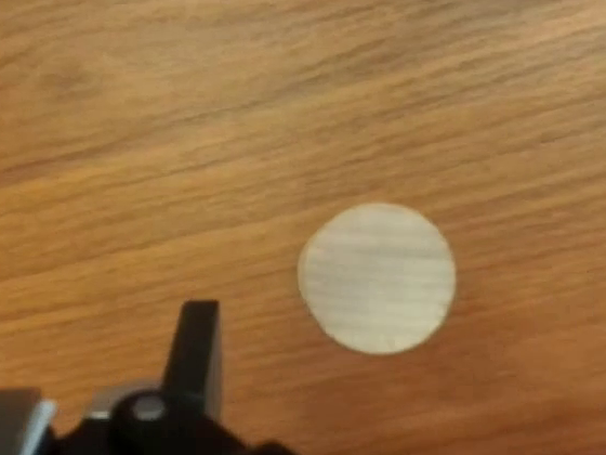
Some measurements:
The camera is 21.7 centimeters above the table.
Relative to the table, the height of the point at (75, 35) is 0.0 centimeters.
